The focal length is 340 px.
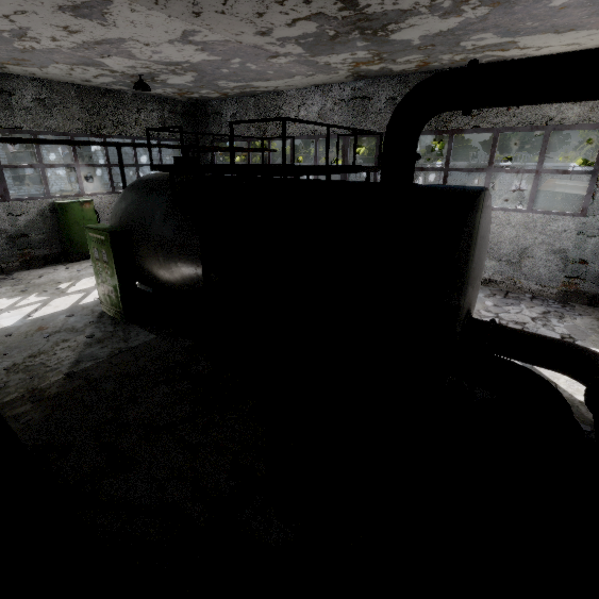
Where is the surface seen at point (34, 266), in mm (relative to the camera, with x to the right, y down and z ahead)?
(-10662, -1370, 13478)

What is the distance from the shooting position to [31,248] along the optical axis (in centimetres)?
1323

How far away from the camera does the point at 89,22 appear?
7.07 meters

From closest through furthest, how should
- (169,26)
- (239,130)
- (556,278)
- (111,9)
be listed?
(111,9) < (169,26) < (556,278) < (239,130)

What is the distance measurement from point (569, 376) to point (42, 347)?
10.7m

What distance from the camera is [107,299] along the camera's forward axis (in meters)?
9.25

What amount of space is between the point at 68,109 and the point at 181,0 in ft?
32.9

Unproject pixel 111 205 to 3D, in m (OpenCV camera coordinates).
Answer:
(-8.62, -4.33, 15.24)

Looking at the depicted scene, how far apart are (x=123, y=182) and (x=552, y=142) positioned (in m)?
44.3

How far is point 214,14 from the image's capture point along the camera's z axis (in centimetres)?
665

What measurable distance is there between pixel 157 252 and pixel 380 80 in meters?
9.92

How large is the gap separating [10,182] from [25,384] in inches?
1323

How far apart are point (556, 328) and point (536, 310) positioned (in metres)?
1.02

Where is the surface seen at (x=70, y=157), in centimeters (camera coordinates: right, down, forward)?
(-2730, -1699, 3941)

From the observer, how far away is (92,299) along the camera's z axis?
1052cm

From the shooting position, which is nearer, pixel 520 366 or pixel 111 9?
pixel 520 366

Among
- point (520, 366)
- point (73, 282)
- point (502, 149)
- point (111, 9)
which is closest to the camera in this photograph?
point (520, 366)

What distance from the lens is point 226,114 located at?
16.4m

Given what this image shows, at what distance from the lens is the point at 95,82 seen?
12740 mm

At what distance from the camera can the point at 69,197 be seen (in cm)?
1383

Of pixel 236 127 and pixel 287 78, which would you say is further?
pixel 236 127

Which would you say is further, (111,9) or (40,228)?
(40,228)

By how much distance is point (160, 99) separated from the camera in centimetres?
1579
